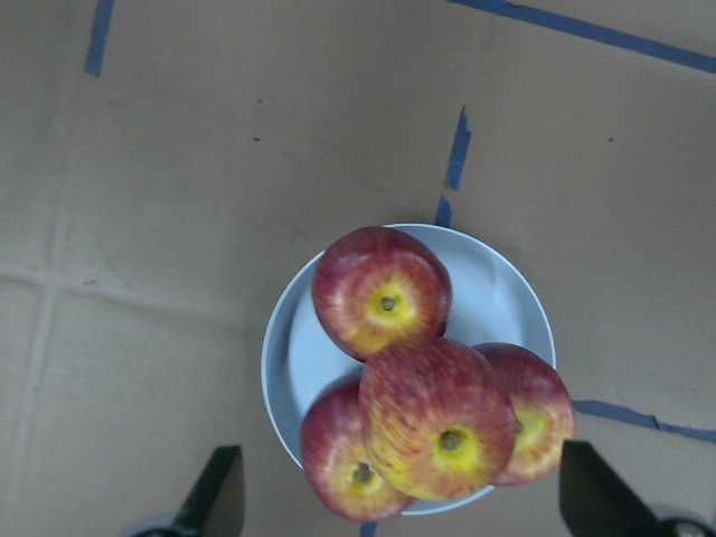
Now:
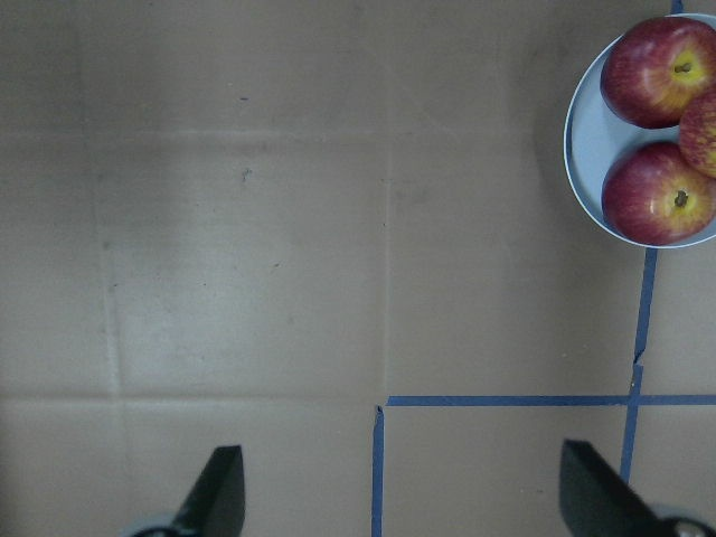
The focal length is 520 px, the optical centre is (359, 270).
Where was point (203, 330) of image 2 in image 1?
out of view
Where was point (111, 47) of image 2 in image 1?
out of view
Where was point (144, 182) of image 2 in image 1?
out of view
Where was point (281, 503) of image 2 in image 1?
out of view
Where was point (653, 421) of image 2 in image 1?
out of view
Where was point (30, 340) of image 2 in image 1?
out of view
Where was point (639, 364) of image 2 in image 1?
out of view
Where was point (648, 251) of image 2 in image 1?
hidden
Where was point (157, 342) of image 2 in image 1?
out of view
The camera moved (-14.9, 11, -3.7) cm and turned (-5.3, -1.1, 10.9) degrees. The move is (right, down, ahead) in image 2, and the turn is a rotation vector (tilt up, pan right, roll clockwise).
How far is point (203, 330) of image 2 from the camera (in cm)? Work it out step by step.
In image 1: out of view, so can't triangulate
Depth ≈ 47.0 cm
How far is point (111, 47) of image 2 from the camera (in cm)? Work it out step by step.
In image 1: out of view, so can't triangulate
Depth ≈ 42.2 cm
